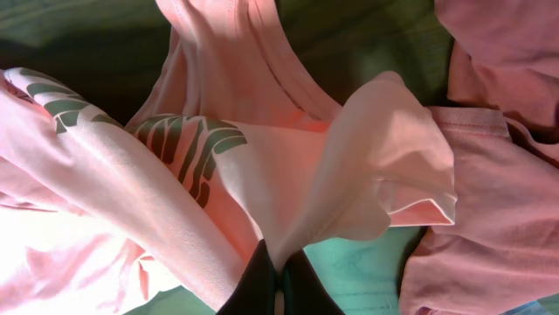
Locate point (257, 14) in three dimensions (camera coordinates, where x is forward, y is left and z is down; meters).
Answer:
(0.205, 0.014, -0.103)

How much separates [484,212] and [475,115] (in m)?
0.074

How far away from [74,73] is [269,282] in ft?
0.832

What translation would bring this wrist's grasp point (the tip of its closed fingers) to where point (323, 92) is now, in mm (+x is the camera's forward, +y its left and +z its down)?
(122, -36, -84)

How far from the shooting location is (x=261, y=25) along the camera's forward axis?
20.7 cm

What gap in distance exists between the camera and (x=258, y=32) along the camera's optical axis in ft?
0.686

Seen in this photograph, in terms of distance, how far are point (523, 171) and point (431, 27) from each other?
0.119 meters

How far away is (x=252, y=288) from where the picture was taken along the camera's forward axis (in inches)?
2.44

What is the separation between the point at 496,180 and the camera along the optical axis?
200 mm

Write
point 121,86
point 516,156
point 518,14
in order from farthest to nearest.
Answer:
point 121,86 → point 516,156 → point 518,14

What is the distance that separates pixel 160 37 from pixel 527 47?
0.246 meters

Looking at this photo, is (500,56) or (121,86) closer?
(500,56)

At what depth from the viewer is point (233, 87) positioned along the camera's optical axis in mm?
221

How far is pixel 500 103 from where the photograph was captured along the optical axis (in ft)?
0.633

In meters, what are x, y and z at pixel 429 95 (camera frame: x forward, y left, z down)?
(0.219, -0.118, -0.047)

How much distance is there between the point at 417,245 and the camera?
262 millimetres

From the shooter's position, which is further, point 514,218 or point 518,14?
point 514,218

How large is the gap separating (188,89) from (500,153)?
0.233 m

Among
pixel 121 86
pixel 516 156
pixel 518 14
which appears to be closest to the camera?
pixel 518 14

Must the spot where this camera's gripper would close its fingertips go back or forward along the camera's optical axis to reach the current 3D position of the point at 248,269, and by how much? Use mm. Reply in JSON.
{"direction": "back", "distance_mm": 24}

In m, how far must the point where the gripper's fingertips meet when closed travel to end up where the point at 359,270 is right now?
0.212

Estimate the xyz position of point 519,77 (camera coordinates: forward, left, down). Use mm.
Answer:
(179, -154, -50)

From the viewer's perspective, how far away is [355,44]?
0.211 m

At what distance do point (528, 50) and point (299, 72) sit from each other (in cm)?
14.1

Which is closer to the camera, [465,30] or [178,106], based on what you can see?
[465,30]

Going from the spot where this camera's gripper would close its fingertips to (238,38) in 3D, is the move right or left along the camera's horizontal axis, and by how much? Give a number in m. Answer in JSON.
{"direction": "left", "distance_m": 0.029}

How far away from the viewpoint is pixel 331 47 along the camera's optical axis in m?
0.212
